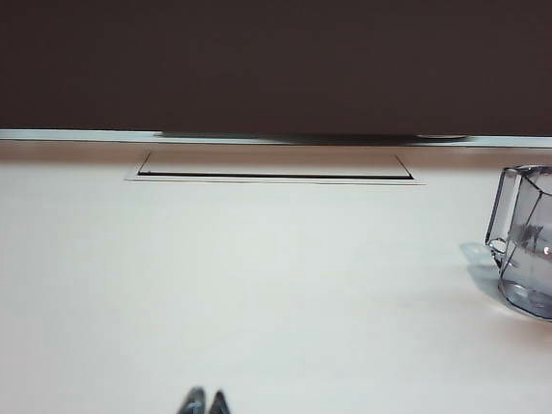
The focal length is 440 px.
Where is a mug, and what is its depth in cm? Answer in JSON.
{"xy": [525, 242], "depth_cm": 34.0}
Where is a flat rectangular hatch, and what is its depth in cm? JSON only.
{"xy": [274, 167], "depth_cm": 63.5}
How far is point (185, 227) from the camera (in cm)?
47.8
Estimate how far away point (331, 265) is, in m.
0.415
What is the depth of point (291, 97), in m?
0.667
